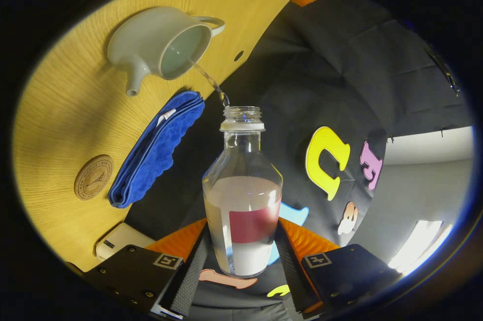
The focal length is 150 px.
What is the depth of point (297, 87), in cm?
53.3
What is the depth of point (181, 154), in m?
0.385
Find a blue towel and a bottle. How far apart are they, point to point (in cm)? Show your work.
Blue towel: at (149, 160), depth ≈ 22.7 cm
Bottle: at (241, 180), depth ≈ 8.2 cm
Gap in the image plane ≈ 15.5 cm
Depth gap = 22.7 - 8.2 = 14.5 cm
Distance = sqrt(gap in the image plane^2 + depth gap^2) = sqrt(15.5^2 + 14.5^2) = 21.2 cm
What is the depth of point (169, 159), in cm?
28.5
